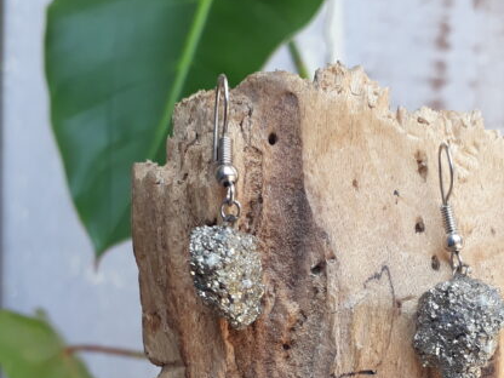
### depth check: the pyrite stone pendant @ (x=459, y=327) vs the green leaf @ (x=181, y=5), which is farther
The green leaf

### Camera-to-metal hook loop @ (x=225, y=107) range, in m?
Around 0.23 m

